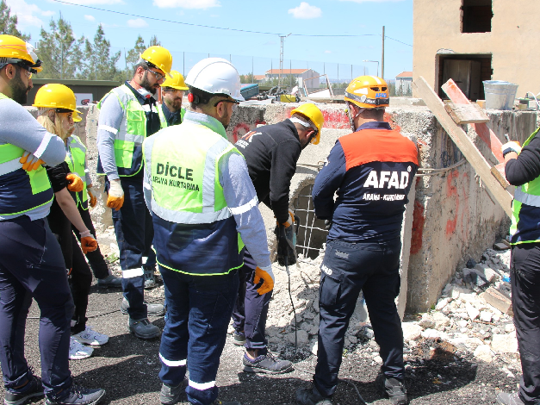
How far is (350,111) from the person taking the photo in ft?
10.1

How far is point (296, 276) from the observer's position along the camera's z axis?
4512mm

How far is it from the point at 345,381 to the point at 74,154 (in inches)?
115

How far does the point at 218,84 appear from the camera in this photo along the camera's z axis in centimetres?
243

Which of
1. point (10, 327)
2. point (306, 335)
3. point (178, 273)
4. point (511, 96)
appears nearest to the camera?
point (178, 273)

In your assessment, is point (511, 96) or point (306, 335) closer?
point (306, 335)

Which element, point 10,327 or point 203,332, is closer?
point 203,332

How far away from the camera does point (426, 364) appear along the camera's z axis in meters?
3.48

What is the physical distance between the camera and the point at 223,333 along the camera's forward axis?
2529mm

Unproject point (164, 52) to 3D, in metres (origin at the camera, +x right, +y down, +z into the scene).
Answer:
(-0.89, -1.28, 4.10)

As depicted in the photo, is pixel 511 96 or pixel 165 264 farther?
pixel 511 96

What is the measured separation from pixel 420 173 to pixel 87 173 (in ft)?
10.1

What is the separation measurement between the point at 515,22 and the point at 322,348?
15533 millimetres

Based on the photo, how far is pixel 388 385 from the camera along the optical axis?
3.04 metres

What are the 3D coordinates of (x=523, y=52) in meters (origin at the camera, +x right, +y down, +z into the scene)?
(8.14, -4.83, 14.86)

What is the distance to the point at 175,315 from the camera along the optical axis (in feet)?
8.45

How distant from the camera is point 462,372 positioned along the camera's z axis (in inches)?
133

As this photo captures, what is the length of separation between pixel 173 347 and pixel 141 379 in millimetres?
877

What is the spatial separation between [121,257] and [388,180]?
231 centimetres

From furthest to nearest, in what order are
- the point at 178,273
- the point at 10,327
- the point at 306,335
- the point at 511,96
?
the point at 511,96 → the point at 306,335 → the point at 10,327 → the point at 178,273

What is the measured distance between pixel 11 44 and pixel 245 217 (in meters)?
1.67

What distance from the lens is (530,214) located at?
9.32 ft

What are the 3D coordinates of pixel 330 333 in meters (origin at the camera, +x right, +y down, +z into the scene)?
(0.37, 0.81, 2.91)
